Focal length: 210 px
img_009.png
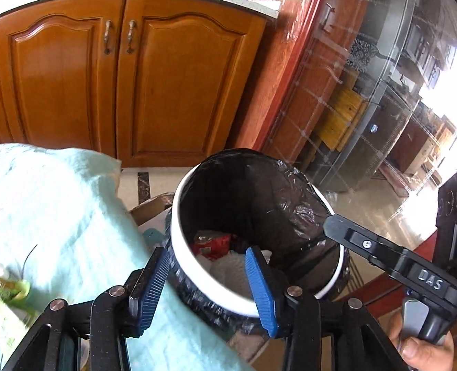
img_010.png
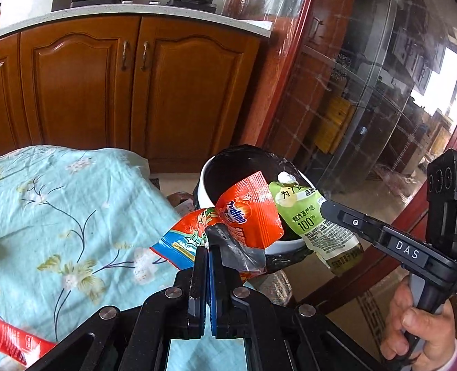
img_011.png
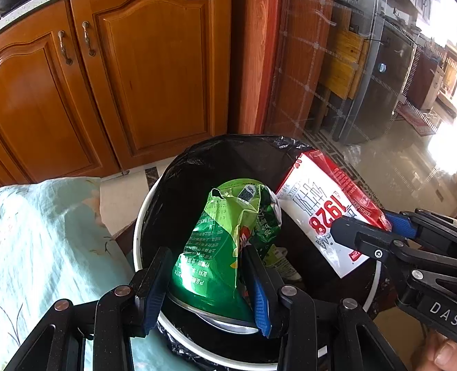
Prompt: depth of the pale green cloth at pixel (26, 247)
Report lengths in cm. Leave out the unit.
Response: 14.3

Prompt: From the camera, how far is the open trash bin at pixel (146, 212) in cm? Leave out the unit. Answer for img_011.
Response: 15.3

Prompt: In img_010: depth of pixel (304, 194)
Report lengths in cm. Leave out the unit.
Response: 19.6

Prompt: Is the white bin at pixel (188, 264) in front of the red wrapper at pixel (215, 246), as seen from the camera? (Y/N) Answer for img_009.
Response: Y

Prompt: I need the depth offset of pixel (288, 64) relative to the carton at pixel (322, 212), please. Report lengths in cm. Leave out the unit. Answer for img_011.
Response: 34.2

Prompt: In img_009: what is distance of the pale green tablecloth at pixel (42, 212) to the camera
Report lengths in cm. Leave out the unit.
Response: 16.4

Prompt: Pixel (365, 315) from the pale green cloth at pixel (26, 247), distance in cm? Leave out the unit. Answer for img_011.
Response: 28.4

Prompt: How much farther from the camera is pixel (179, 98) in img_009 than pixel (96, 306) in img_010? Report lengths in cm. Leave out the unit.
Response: 53.5

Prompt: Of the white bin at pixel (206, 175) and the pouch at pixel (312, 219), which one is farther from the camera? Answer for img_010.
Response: white bin

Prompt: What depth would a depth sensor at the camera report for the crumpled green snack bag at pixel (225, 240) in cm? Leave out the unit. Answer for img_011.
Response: 9.3

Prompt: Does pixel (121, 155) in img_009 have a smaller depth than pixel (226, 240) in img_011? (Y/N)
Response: N

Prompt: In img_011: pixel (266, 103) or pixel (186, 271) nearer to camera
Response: pixel (186, 271)

